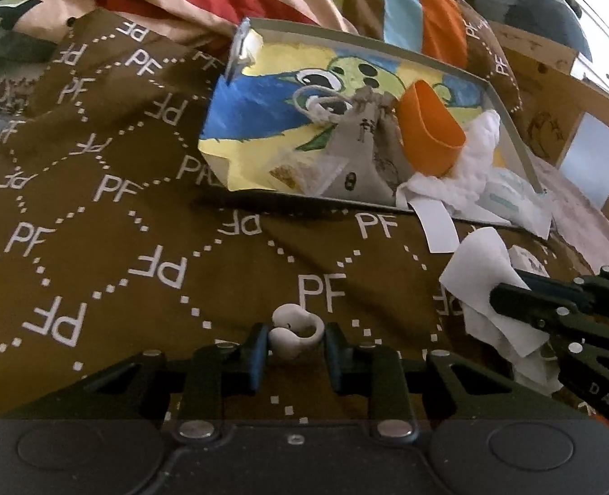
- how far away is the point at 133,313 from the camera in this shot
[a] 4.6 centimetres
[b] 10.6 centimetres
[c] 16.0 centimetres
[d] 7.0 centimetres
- [c]
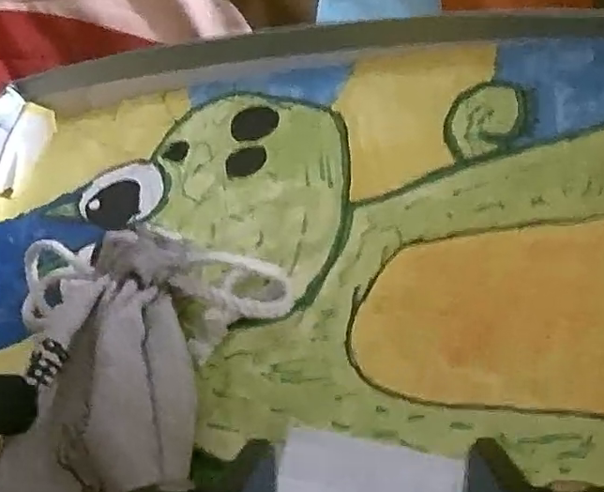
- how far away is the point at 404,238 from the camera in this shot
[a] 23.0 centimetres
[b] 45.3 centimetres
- [a]
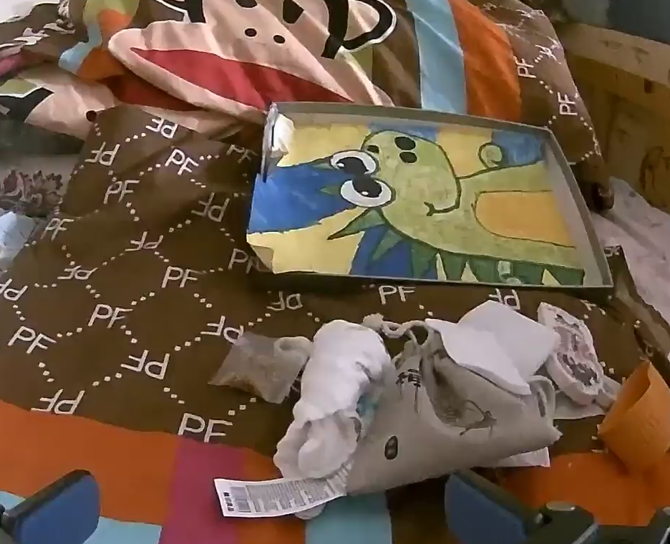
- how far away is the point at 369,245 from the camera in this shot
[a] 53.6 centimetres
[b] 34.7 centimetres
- [a]
